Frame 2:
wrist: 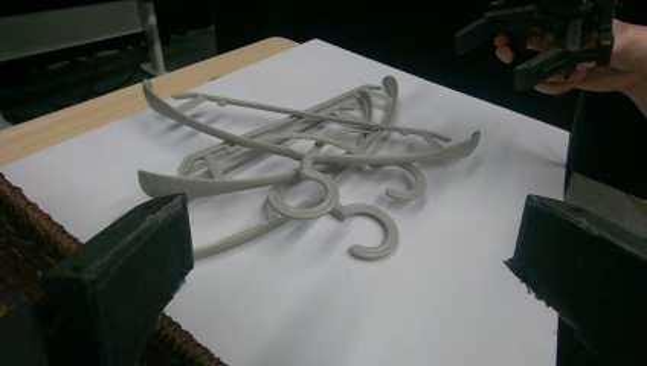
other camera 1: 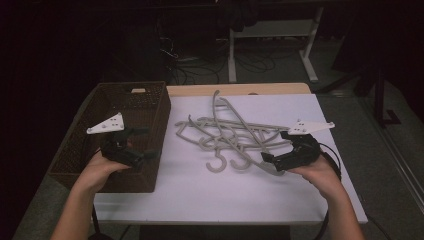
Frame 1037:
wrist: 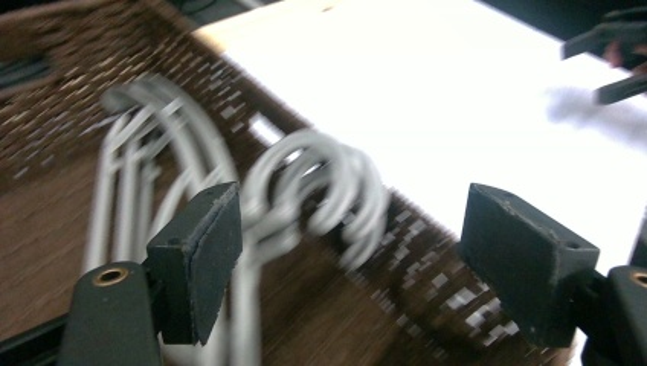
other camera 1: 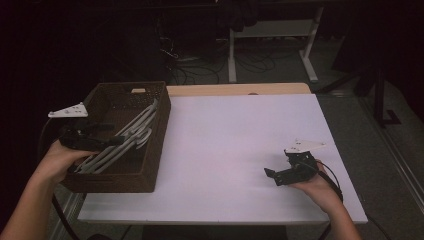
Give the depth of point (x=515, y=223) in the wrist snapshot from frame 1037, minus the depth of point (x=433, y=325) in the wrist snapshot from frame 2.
-18.5 centimetres.
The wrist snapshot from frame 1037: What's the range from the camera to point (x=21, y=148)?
~28.2 centimetres.
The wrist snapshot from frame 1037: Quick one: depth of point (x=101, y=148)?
~31.1 centimetres.
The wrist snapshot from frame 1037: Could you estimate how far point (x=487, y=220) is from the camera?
~9.0 centimetres.
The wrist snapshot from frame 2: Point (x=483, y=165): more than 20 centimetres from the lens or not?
Yes.
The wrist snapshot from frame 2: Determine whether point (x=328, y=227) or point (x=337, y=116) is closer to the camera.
Point (x=328, y=227).
